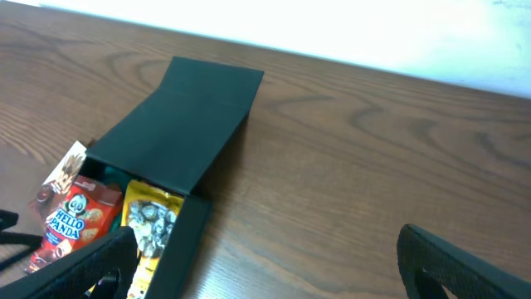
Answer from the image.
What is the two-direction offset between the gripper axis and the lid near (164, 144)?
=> Left 15.5 cm / down 9.6 cm
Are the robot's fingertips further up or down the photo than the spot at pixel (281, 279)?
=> Up
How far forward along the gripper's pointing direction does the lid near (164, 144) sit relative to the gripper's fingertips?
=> About 30.9 cm
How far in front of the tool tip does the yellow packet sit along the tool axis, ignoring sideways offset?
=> About 24.0 cm
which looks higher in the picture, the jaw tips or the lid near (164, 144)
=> The lid near (164, 144)
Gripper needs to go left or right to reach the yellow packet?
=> Left
